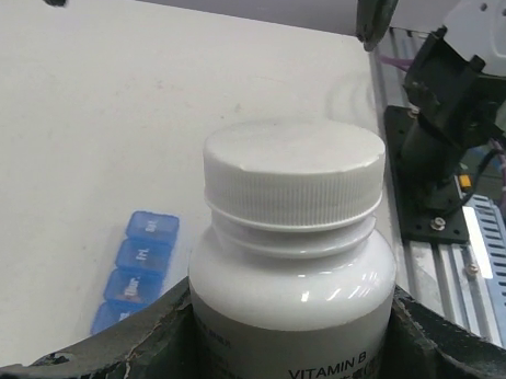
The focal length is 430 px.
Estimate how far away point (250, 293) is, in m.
0.087
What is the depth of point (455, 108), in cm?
35.7
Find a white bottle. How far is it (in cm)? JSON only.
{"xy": [292, 268], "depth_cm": 8.7}
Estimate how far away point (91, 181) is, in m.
0.398
